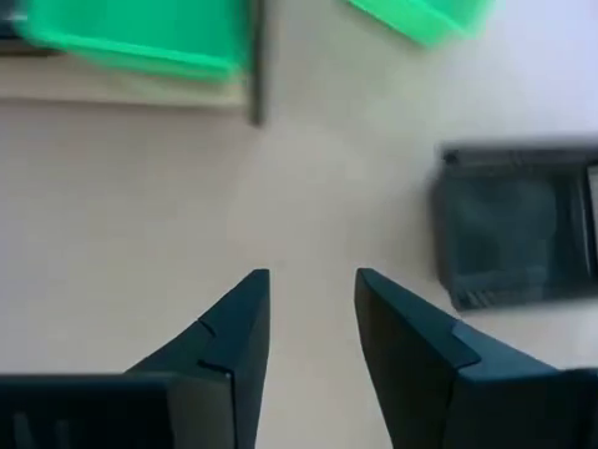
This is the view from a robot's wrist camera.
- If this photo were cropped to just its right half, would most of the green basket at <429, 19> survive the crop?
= yes
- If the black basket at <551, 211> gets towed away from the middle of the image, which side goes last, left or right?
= left
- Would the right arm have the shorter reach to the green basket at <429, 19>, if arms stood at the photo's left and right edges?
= yes
